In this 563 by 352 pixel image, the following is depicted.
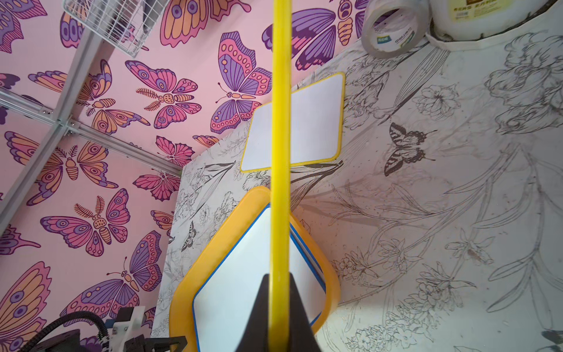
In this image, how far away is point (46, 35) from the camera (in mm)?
448

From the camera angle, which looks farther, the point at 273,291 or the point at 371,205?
the point at 371,205

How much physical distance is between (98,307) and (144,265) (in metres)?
0.144

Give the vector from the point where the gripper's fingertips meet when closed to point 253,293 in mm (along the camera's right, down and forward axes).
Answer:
(-45, 168, 288)

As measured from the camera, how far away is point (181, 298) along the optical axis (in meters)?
0.457

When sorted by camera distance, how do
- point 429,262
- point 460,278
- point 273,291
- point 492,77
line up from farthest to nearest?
point 492,77, point 429,262, point 460,278, point 273,291

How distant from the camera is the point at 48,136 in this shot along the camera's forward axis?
580 mm

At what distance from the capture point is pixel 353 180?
351mm

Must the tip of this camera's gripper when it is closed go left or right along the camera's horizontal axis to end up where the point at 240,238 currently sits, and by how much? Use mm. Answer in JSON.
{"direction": "left", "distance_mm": 85}

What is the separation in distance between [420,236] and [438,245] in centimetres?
2.1

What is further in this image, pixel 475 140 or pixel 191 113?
pixel 191 113

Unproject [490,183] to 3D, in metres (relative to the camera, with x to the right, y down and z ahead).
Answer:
(0.260, 0.012, 0.240)

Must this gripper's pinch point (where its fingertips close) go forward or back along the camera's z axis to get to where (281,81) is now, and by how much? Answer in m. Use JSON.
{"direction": "back", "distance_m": 0.033}

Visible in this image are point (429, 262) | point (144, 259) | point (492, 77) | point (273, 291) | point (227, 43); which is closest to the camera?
point (273, 291)

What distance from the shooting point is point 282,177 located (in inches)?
2.41

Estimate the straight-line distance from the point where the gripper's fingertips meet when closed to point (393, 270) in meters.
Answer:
0.248

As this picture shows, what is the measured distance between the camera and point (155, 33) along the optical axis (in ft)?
1.500

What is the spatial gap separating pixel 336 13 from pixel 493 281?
49.9 centimetres

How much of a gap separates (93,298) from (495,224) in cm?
89.0

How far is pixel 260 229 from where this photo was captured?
43.5 cm

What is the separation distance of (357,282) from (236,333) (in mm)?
248

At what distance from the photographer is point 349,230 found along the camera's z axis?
1.068ft

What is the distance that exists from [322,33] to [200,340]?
27.45 inches

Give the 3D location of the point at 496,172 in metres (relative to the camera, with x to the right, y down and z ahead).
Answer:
(0.268, 0.000, 0.240)

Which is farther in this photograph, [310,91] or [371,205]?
[310,91]

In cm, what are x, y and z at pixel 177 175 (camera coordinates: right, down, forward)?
(-43.9, 1.2, 88.0)

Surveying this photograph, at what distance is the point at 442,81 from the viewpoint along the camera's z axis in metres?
0.315
